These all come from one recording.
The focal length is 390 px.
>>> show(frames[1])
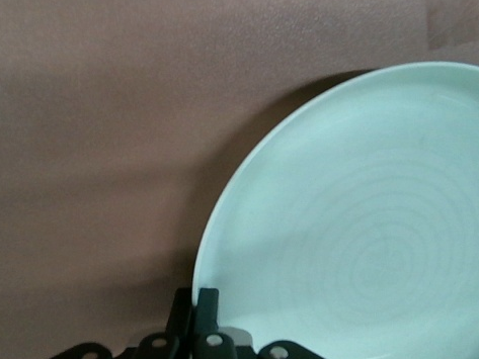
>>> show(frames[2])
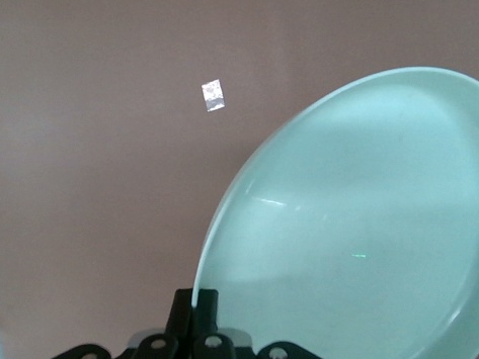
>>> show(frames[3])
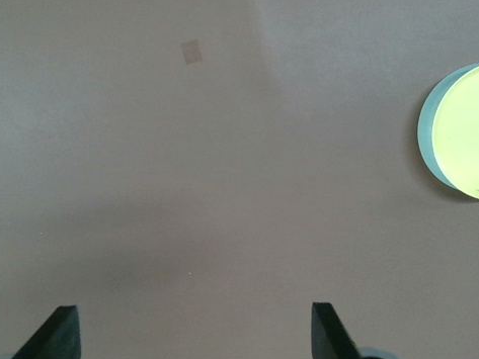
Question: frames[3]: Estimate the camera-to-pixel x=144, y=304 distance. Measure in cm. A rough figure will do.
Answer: Approximately 59 centimeters

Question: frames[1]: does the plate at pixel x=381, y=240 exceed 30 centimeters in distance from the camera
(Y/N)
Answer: N

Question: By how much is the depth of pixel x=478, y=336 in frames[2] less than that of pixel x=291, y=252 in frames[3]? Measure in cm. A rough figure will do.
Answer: 37 centimeters

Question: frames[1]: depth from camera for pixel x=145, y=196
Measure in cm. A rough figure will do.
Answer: Approximately 15 centimeters

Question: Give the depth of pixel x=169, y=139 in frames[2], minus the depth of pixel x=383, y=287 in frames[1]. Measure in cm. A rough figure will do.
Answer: 27 centimeters

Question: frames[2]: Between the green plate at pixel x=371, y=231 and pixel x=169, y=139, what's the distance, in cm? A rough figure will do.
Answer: Approximately 32 centimeters

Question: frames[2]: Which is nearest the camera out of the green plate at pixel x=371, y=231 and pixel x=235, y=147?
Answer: The green plate at pixel x=371, y=231

